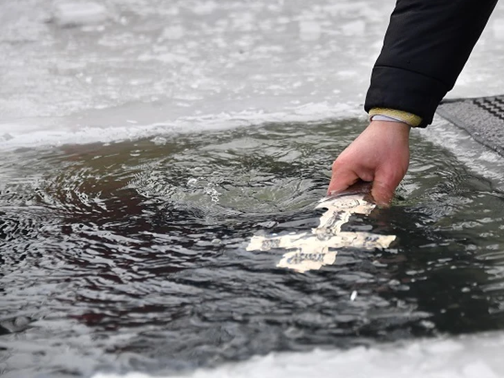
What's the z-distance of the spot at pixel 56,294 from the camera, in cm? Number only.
147.5
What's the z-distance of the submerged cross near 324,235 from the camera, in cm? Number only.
154.6
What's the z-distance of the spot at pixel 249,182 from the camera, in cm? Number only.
177.0
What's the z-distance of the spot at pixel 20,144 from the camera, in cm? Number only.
201.3
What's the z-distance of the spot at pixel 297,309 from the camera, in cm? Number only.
140.9
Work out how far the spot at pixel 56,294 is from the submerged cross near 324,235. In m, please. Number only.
0.321
